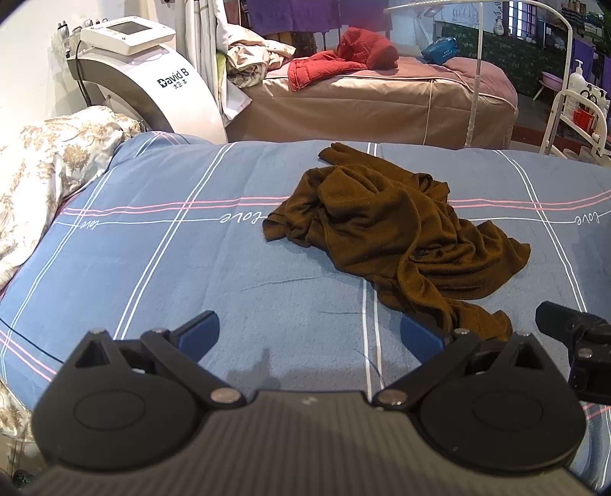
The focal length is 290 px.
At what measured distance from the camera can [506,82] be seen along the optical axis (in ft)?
2.941

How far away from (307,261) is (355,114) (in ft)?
2.974

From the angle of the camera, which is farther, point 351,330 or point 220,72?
point 220,72

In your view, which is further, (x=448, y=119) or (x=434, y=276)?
(x=448, y=119)

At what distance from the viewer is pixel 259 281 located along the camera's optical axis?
0.341 metres

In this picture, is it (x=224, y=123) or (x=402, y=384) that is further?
(x=224, y=123)

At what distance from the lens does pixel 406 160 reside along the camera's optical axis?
475mm

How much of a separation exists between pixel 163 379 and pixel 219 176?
48.6 centimetres

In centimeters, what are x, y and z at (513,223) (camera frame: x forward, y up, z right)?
(35.0, 3.7, 30.9)

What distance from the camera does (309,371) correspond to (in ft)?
0.858

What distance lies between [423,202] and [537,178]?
325mm

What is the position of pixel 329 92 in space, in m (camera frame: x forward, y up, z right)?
(1.006, 0.615, 0.081)

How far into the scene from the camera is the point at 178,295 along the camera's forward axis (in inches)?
13.10

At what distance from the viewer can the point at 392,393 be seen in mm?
62

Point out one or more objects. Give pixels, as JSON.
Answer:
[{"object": "red jacket", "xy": [344, 57]}]

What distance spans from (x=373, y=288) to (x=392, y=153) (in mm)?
288

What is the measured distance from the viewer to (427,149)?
0.500 m

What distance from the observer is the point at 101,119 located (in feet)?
1.802
